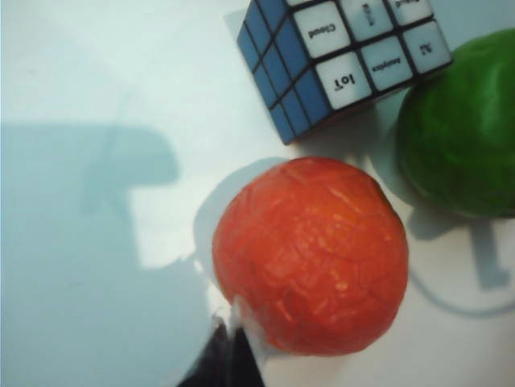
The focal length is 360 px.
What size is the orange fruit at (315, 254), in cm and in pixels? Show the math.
Actual size ≈ 6.8 cm
Edge pixels: (247, 185), (387, 328)
Apparent size = sqrt((387 - 247)^2 + (328 - 185)^2) = 200 px
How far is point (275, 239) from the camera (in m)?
0.112
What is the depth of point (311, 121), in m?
0.143
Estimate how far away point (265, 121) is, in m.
0.179
